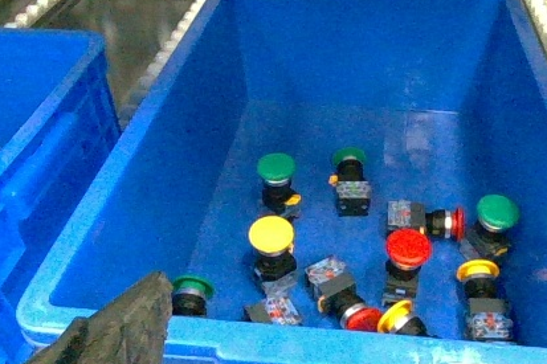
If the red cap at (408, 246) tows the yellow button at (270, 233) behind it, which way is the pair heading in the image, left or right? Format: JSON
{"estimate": "right"}

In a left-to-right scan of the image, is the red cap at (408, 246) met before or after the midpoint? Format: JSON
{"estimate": "after"}

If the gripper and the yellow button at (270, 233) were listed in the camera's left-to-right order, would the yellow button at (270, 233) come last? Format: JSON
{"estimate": "no"}

